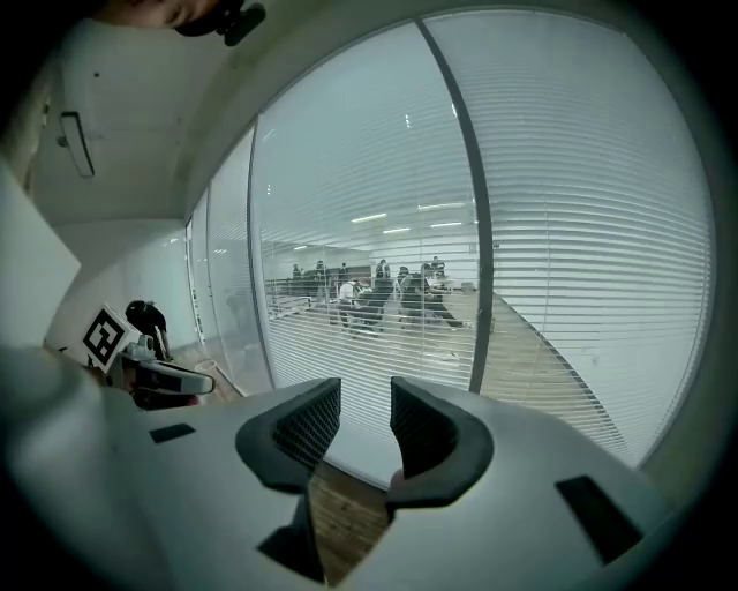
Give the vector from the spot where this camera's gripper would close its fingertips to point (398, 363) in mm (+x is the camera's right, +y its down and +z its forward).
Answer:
(115, 188, 459)

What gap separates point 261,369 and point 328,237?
42.68 inches

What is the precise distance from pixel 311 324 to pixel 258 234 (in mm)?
594

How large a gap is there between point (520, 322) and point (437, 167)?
1.561 ft

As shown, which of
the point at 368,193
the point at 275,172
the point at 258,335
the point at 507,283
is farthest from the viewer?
the point at 258,335

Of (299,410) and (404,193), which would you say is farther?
(404,193)

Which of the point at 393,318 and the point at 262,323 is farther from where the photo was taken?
the point at 262,323

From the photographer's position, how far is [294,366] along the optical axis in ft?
2.844

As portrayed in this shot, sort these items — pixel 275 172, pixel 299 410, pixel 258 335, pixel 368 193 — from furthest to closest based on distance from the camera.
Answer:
pixel 258 335
pixel 275 172
pixel 368 193
pixel 299 410

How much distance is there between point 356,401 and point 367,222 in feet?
2.352

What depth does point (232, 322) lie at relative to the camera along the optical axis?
1225 millimetres

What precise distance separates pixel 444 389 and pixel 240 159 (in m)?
1.583

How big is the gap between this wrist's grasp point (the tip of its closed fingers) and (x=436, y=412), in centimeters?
5.7

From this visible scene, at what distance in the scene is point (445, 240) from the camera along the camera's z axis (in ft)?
1.446

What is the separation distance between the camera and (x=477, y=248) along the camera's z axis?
40.3 centimetres

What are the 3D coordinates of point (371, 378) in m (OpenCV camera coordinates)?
(0.020, 0.328, 0.628)

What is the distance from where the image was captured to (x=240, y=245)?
0.959 m

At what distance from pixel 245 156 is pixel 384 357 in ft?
4.855

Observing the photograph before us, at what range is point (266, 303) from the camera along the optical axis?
902 mm

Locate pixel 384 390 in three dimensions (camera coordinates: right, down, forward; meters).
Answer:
(0.068, 0.373, 0.608)

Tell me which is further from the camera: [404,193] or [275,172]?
[275,172]

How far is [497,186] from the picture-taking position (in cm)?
33.8

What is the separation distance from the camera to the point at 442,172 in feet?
1.330

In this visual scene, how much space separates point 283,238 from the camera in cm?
75.1

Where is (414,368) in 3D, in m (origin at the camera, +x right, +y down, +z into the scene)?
(0.158, 0.253, 0.539)

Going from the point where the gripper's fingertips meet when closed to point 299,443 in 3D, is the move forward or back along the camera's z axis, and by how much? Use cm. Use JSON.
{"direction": "back", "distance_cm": 4.2}

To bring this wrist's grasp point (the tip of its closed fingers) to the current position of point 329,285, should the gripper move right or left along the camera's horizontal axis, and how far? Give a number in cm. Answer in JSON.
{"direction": "left", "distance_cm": 13.8}
